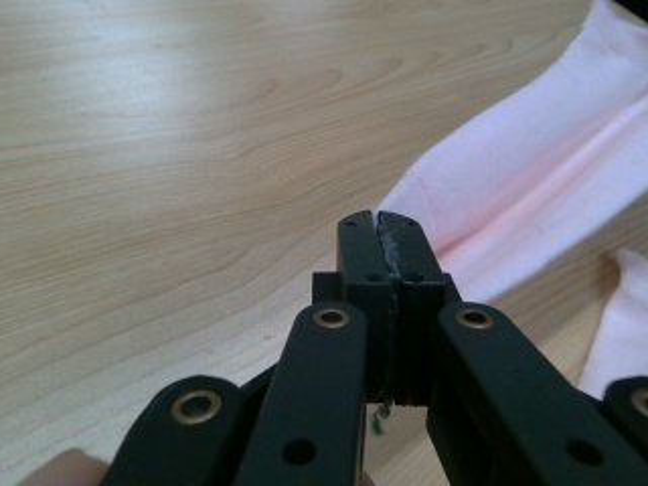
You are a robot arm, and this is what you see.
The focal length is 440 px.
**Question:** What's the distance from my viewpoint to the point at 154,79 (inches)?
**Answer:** 9 inches

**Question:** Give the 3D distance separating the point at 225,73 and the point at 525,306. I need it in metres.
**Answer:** 0.19 metres

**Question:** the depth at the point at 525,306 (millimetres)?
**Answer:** 187 millimetres

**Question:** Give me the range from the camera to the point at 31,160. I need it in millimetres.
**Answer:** 175 millimetres

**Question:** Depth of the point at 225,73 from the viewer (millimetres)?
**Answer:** 235 millimetres

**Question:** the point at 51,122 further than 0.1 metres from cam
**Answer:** Yes

